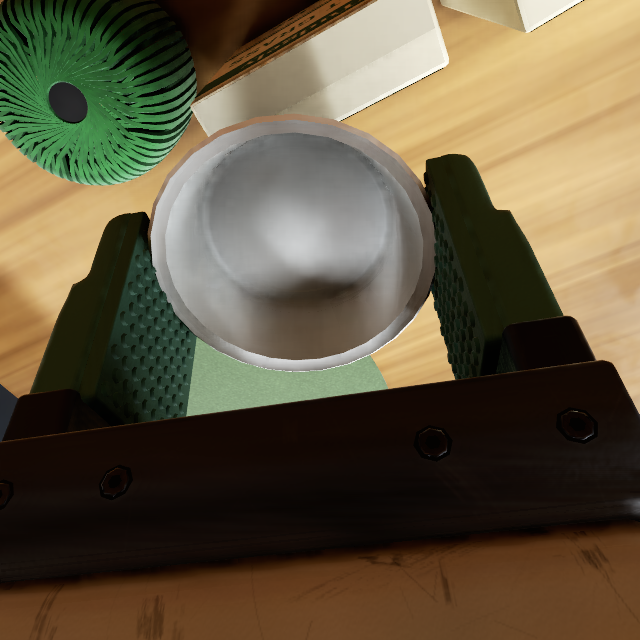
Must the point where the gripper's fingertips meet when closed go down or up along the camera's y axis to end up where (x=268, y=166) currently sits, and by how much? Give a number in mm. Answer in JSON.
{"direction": "up", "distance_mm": 19}

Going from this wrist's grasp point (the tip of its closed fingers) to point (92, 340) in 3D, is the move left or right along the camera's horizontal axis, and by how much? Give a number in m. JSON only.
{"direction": "left", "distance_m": 0.038}

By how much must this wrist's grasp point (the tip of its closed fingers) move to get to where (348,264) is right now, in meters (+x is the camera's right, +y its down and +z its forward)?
(0.014, 0.004, 0.013)

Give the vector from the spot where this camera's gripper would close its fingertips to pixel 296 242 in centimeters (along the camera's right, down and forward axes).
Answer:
(-0.1, -0.1, 0.9)

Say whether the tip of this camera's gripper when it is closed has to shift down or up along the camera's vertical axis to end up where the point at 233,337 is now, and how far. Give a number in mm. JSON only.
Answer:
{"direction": "down", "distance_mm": 25}

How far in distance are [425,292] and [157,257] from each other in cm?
6.6

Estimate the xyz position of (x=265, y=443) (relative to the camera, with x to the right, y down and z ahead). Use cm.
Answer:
(-0.7, 1.7, 6.6)

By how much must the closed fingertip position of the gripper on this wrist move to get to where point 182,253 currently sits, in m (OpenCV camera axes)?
(-0.029, 0.003, -0.005)

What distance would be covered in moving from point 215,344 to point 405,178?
0.066 meters

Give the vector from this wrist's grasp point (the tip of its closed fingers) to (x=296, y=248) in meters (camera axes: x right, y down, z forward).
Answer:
(-0.001, 0.000, 0.010)

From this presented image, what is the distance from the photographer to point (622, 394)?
0.203 ft

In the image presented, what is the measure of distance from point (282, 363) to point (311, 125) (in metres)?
0.065

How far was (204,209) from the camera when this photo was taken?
0.430 feet

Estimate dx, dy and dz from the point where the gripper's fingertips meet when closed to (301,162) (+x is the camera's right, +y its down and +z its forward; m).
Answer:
(0.001, -0.020, -0.005)

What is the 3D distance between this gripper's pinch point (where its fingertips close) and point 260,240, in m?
0.014

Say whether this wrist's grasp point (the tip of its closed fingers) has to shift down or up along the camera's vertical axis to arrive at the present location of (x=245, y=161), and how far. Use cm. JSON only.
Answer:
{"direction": "up", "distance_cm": 2.0}

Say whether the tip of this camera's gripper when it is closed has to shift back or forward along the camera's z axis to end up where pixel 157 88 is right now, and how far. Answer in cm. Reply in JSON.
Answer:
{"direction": "forward", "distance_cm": 5.4}

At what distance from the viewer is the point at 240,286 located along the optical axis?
14.6 cm

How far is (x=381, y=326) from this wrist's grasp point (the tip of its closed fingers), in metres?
0.032

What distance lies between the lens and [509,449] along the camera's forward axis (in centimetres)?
6.0
